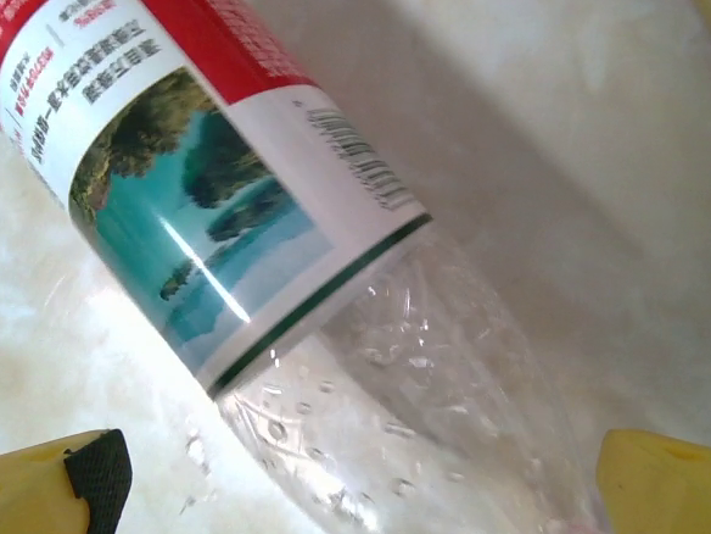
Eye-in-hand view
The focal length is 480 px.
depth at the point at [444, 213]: 5.4 in
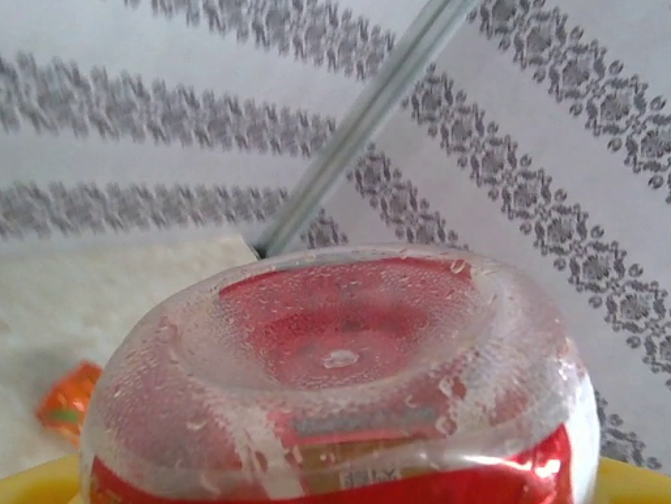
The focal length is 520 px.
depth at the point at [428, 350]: 2.8 in
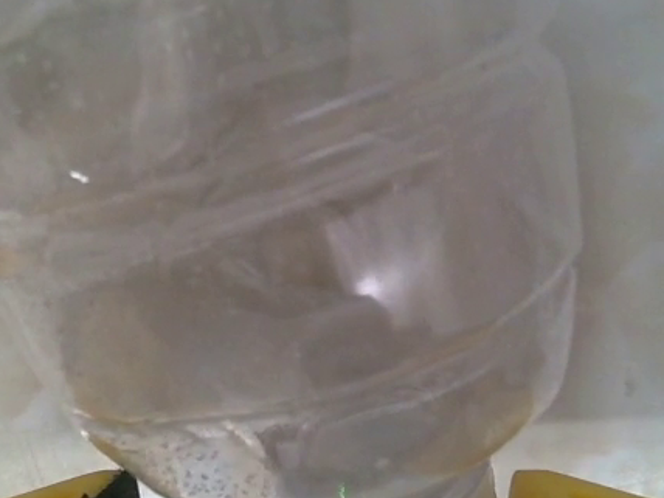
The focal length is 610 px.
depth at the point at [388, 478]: 3.0 in
